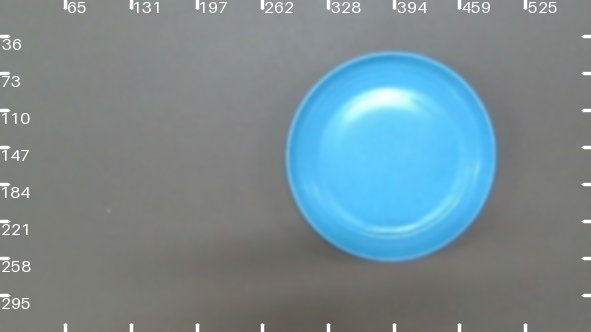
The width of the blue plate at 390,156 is 198 mm.
